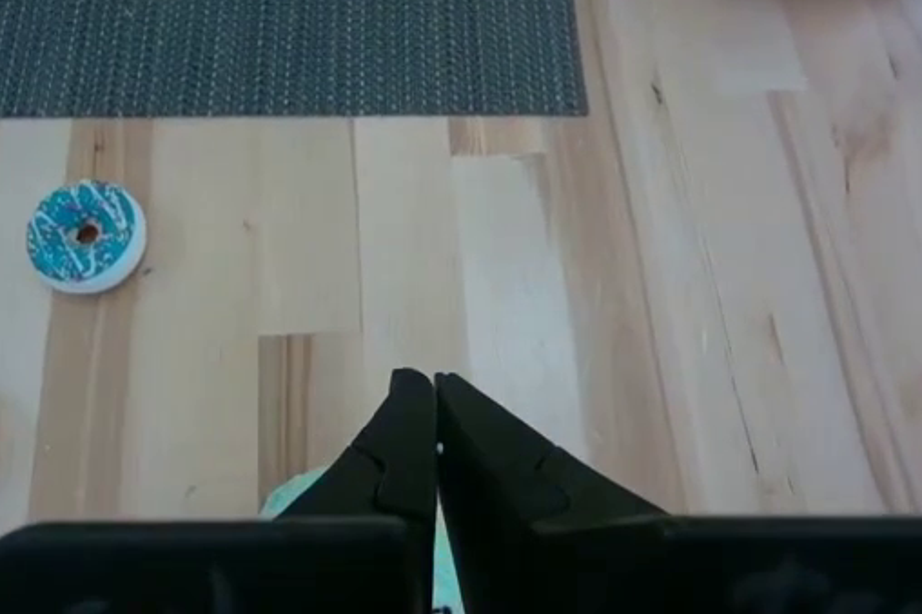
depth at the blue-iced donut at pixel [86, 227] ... 9.6 in
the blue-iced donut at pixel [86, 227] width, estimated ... 1.8 in
